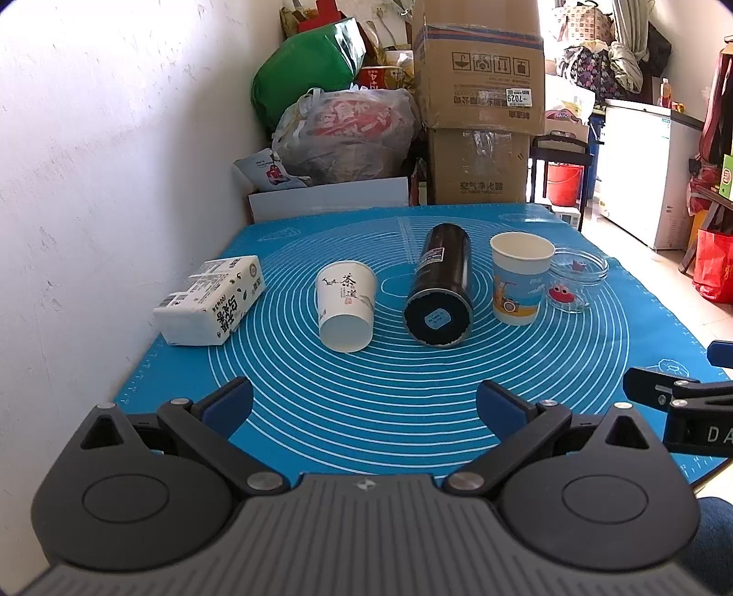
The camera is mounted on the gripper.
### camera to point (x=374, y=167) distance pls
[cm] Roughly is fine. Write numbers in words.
Seventy-two centimetres

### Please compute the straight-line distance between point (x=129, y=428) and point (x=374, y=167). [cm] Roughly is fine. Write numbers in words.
Seventy-three centimetres

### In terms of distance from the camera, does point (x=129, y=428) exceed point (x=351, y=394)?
No

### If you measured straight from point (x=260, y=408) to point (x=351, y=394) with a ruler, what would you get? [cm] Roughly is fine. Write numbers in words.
Eight centimetres

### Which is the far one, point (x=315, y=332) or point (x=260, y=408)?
Point (x=315, y=332)

